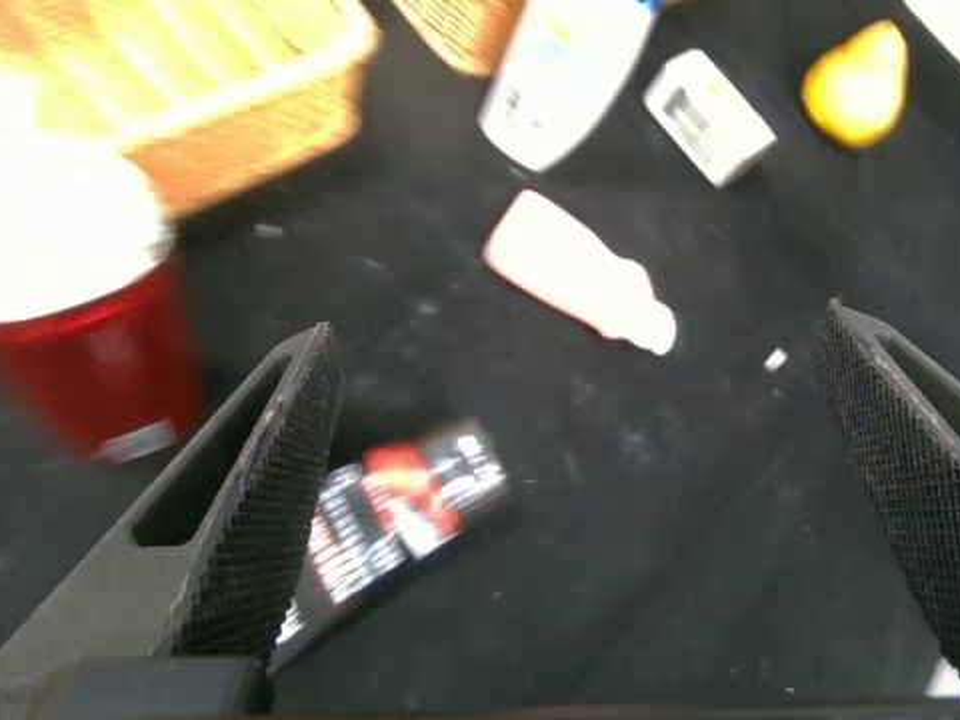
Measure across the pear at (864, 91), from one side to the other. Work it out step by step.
Actual size ≈ 7.8 cm
Opposite edges: (838, 49), (889, 131)
Size in pixels = √((889 - 838)² + (131 - 49)²) = 97 px
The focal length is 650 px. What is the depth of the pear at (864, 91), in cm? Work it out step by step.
Depth = focal length · actual size / size in pixels = 650 · 7.8 / 97 = 52.3 cm
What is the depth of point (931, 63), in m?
0.65
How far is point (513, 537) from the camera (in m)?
0.32
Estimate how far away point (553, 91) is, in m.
0.36
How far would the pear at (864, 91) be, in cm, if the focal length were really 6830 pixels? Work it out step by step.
Depth = focal length · actual size / size in pixels = 6830 · 7.8 / 97 = 549.2 cm
